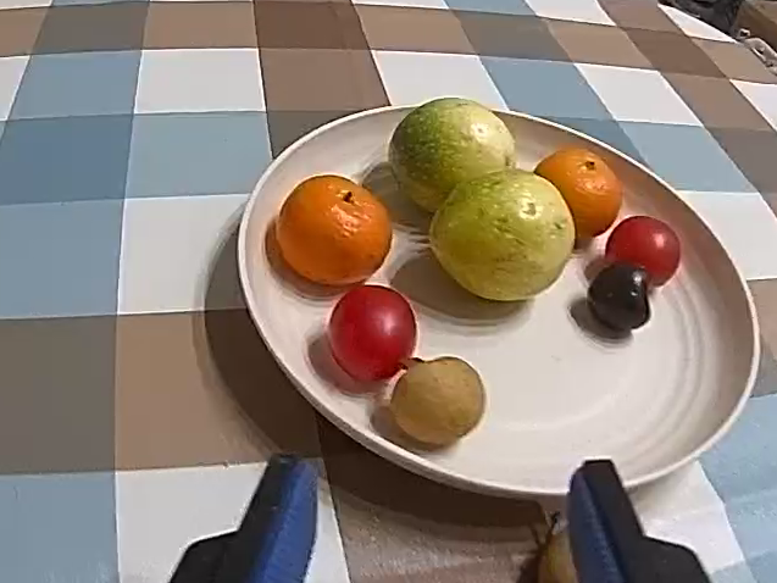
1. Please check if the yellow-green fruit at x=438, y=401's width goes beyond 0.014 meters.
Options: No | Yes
Yes
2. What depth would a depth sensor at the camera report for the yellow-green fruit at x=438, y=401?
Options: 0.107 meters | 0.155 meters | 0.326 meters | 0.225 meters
0.225 meters
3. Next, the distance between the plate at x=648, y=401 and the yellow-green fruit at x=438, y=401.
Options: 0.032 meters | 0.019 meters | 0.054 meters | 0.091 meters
0.091 meters
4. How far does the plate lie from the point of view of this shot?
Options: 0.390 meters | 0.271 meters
0.271 meters
